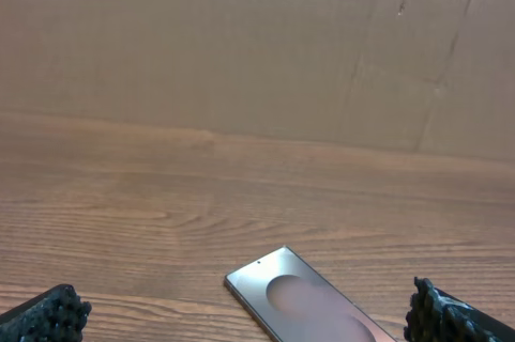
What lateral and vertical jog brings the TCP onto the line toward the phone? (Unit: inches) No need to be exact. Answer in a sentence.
The sideways and vertical offset from the gripper's axis to the phone is 3 inches to the right and 6 inches down.

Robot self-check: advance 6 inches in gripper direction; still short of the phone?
Nope

